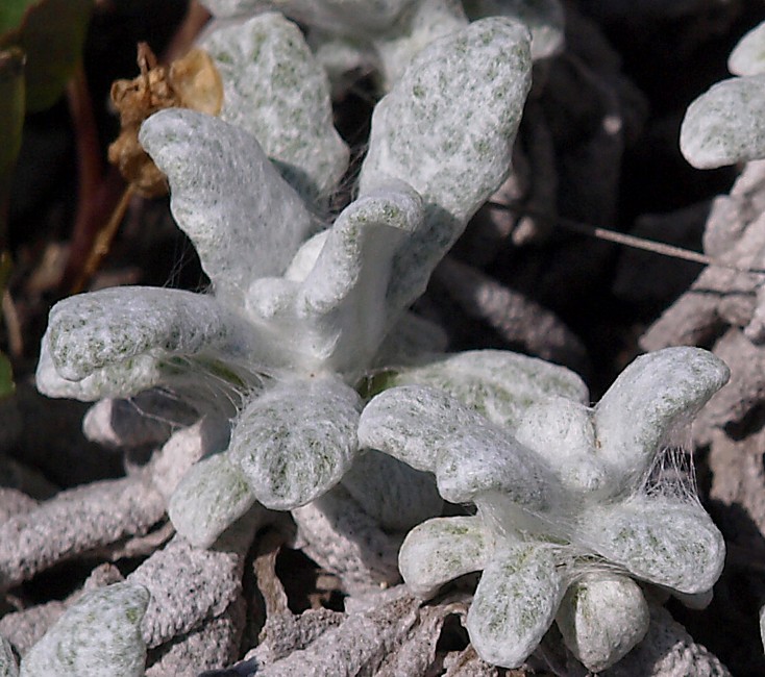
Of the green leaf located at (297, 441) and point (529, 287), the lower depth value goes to the green leaf located at (297, 441).
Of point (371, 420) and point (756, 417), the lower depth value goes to point (371, 420).
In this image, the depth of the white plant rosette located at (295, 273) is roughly 4.7 inches.
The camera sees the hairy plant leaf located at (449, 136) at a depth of 4.6 inches.
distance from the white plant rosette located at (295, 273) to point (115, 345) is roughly 0.8 inches
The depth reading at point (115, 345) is 4.0 inches.
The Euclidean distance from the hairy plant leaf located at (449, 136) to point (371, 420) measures 0.9 inches.
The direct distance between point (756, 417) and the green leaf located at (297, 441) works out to 1.6 inches.
